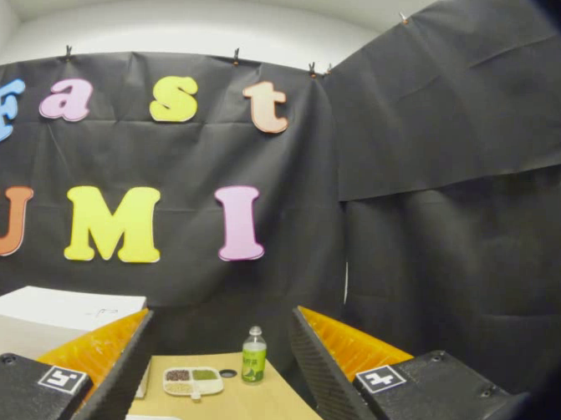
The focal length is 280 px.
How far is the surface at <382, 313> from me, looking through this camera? About 83.0 centimeters
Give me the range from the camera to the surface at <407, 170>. About 82.9 centimeters
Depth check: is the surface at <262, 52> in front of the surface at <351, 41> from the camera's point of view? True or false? True
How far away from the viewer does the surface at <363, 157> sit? About 100.5 centimeters
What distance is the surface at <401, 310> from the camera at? About 76.6 centimeters
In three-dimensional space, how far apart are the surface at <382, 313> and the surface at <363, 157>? About 65.1 centimeters
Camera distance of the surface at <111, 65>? About 79.3 centimeters
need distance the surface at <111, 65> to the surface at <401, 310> About 150.8 centimeters
